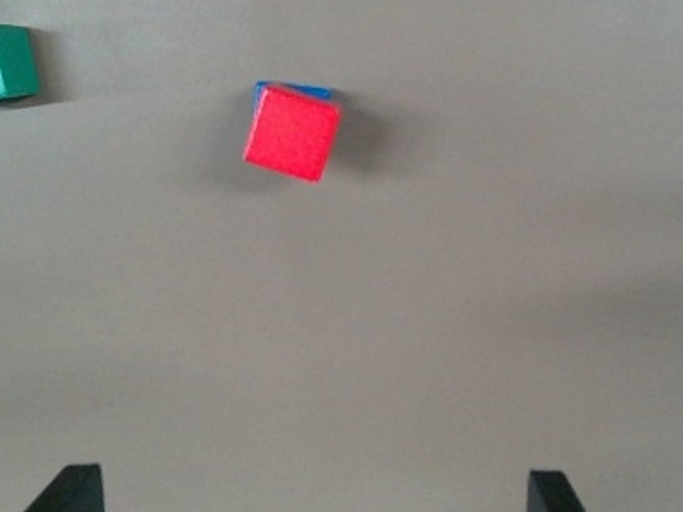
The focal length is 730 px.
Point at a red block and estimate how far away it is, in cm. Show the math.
Location: (293, 135)
Edges: (285, 174), (301, 87)
Size in the image = sqrt((301 - 285)**2 + (174 - 87)**2) = 88 px
Physical size ~ 5.4 cm
Distance from the camera = focal length * physical size / size in the image = 730 * 5.4 / 88 = 44.8 cm
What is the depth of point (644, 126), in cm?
53.4
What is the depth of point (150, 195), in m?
0.553
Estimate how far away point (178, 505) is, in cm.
60.9
